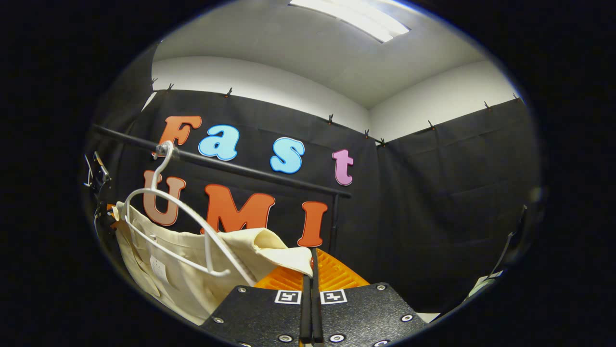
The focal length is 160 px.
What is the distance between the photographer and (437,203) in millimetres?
769

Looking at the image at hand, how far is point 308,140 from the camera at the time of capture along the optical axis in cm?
98.5

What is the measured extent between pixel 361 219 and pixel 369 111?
2003 millimetres

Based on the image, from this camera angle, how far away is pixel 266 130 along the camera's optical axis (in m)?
0.882

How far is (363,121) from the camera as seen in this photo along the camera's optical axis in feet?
6.772

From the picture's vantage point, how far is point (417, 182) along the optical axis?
944 millimetres

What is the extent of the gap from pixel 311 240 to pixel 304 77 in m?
2.202

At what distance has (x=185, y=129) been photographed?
2.170 feet

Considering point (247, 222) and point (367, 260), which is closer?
point (247, 222)

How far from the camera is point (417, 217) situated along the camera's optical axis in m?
0.858

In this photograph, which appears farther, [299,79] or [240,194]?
[299,79]

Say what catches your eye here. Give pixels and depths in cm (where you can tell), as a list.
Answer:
- black rail [240,171]: 25.3 cm
- white hanger [188,217]

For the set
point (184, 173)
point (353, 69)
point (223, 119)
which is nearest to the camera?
point (184, 173)

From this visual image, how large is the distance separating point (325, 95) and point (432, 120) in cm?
142.6

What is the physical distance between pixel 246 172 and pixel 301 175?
0.649m

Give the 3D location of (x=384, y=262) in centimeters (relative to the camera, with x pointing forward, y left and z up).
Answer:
(88.7, -56.7, -72.7)

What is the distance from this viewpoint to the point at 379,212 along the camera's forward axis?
44.01 inches

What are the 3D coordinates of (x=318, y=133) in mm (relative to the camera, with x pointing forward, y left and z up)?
(1036, -66, 342)
